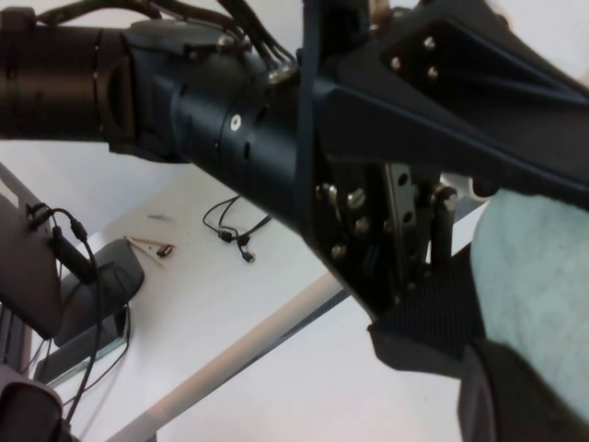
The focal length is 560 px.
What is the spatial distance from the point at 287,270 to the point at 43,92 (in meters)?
0.45

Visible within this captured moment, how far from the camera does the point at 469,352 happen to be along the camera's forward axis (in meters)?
0.11

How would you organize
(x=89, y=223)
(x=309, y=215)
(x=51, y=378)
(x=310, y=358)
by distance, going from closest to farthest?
(x=309, y=215)
(x=310, y=358)
(x=51, y=378)
(x=89, y=223)

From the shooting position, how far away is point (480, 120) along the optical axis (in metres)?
0.14

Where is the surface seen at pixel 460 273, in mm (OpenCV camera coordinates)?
(55, 13, 184)

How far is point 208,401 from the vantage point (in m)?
0.59

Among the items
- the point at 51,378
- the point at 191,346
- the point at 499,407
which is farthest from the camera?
the point at 51,378

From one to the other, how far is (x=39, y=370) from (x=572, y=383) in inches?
32.85

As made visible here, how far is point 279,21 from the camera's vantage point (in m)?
0.97

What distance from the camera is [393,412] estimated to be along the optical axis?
45.7 cm

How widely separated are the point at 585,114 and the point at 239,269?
63.9 cm

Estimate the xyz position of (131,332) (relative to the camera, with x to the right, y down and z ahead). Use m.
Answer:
(-0.224, 0.138, 0.777)

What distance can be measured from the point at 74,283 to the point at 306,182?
0.86 m

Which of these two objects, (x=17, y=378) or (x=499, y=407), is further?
(x=17, y=378)

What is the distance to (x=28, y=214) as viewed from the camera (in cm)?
83.8

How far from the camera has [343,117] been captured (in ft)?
0.47

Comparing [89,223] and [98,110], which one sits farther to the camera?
[89,223]

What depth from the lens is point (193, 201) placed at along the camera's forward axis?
3.303 feet

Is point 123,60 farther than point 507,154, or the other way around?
point 123,60

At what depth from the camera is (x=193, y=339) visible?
68.4cm

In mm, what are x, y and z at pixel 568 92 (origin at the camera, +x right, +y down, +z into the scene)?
(66, -34, 134)

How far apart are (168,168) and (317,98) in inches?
40.94

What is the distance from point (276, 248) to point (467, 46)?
596mm
